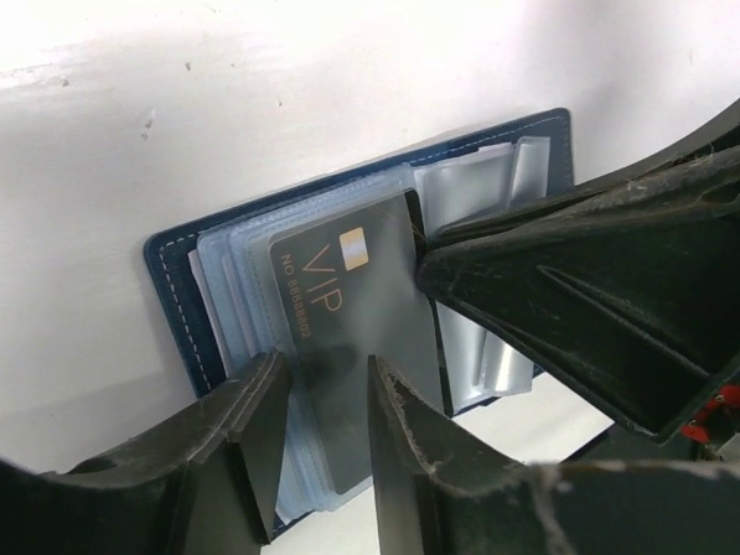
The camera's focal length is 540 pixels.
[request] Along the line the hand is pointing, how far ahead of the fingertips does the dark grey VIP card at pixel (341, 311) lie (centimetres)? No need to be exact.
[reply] about 2 cm
